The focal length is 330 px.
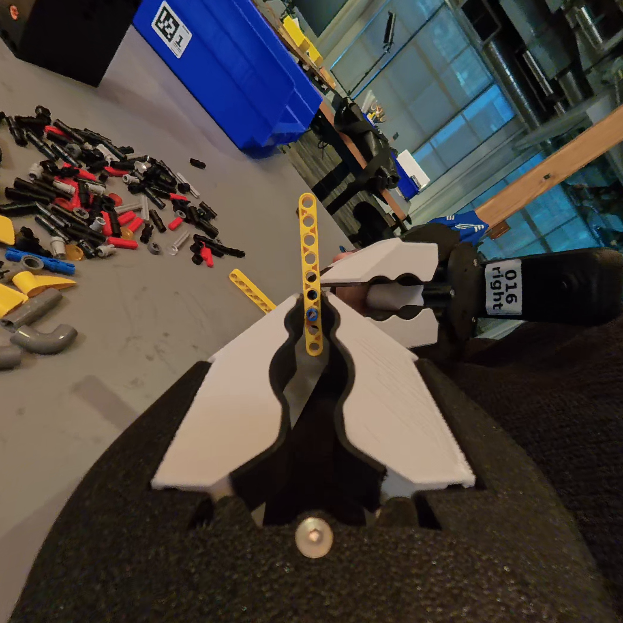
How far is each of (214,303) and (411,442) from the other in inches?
7.22

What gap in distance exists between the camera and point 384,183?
4.995 ft

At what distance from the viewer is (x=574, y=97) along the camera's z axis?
397.6cm

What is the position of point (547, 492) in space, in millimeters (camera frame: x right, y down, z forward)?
(45, 35, 60)

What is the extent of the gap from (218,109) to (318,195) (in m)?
1.382

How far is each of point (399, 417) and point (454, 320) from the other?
0.172 metres

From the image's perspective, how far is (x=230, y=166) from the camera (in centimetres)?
38.4

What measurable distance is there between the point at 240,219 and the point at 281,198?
0.481ft

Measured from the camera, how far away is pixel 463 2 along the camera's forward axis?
4.700 m

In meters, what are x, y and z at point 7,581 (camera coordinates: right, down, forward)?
(-0.087, 0.078, 0.091)

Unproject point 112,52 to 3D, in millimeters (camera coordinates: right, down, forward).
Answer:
(-146, -189, 253)

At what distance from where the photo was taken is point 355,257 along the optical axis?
6.84 inches

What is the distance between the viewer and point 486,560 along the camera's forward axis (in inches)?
1.85

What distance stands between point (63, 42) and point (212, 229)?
14.5cm

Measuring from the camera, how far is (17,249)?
14.4 centimetres

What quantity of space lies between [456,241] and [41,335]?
9.38 inches

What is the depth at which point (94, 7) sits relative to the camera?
0.223 meters

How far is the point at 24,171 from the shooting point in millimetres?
175
